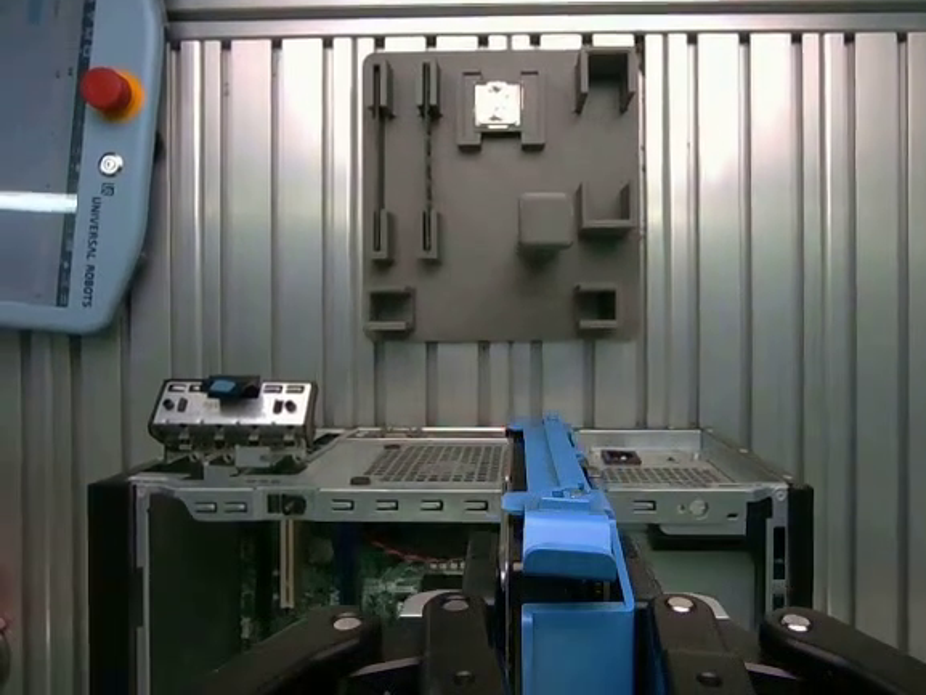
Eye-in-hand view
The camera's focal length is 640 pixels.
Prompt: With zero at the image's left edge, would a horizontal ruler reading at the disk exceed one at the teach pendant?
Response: yes

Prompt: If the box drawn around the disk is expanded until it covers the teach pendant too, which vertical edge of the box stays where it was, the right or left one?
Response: right

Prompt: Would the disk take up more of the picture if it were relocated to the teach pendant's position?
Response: no

